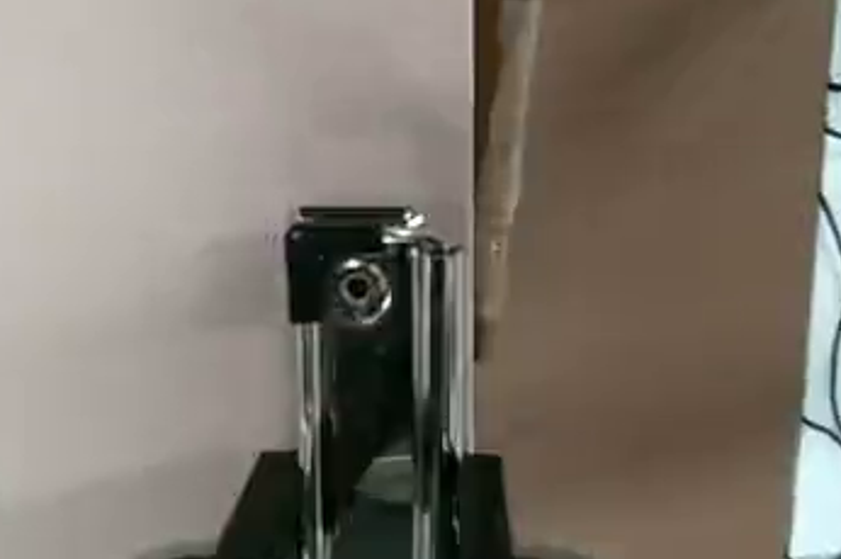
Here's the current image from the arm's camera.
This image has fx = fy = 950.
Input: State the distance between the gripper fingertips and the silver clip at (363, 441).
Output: Estimated at 1.8 cm.
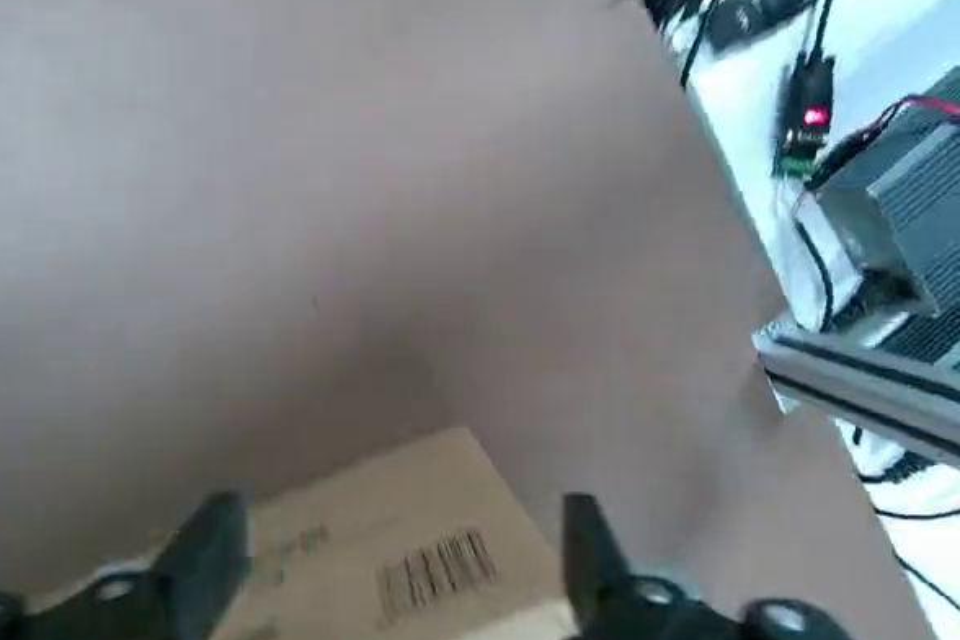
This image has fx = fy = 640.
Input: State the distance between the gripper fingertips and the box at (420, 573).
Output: Estimated at 16.6 cm.
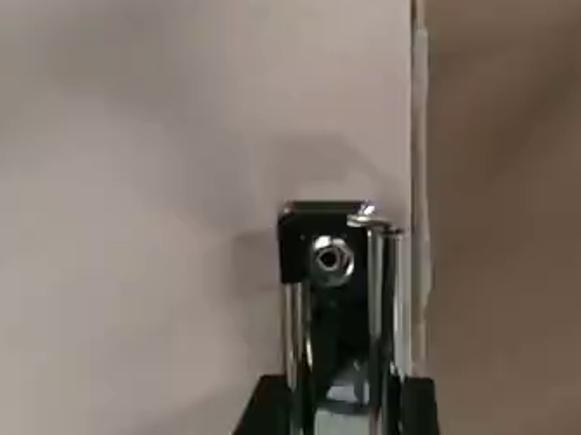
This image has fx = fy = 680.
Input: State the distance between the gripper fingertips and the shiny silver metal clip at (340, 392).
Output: Estimated at 1.4 cm.
